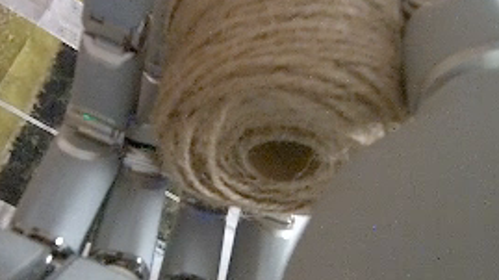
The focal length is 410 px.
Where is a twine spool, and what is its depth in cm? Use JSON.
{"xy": [281, 89], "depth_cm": 8.1}
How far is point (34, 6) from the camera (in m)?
0.397
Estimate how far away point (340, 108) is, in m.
0.082
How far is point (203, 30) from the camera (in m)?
0.089
